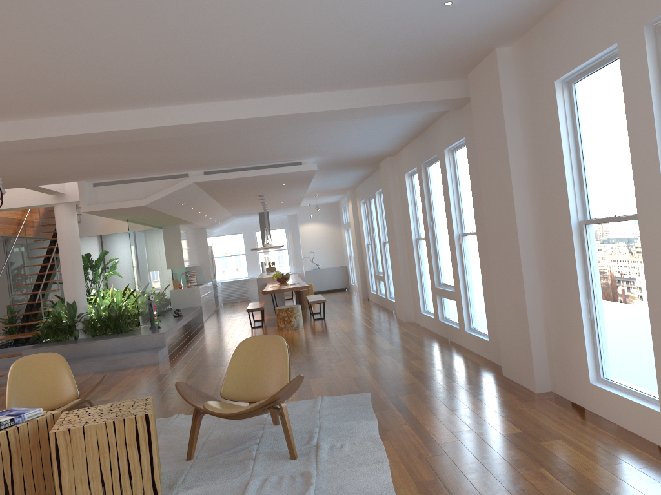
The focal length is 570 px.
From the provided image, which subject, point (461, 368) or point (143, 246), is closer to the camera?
point (461, 368)

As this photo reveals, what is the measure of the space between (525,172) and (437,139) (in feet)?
7.81

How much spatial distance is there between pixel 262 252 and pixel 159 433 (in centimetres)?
1374

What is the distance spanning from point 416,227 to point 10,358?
6.37 meters

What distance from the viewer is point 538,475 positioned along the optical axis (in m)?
3.10

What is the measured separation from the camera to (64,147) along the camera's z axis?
18.2ft

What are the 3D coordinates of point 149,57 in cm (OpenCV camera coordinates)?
(-124, -130, 392)

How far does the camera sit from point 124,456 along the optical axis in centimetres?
329

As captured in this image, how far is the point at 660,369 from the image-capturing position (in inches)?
127

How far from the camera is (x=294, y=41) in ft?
12.9

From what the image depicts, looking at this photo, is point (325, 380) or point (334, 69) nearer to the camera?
point (334, 69)

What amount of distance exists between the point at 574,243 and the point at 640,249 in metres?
0.62

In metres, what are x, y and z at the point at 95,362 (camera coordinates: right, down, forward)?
(-3.29, 1.62, 8.04)

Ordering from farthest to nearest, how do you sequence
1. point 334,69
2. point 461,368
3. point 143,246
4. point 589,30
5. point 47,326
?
1. point 143,246
2. point 47,326
3. point 461,368
4. point 334,69
5. point 589,30

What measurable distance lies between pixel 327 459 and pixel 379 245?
8043 millimetres

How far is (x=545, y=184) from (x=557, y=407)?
1653mm

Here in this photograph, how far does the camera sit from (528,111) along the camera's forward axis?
175 inches

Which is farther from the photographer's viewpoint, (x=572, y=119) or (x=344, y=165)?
(x=344, y=165)

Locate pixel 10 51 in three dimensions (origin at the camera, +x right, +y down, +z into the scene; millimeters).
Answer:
(-1975, -1214, 3535)

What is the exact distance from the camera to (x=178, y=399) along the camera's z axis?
5.81 m

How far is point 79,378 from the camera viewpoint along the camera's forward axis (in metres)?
7.73

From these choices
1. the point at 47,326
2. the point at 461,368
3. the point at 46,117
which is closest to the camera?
the point at 46,117

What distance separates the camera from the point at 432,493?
3039 millimetres
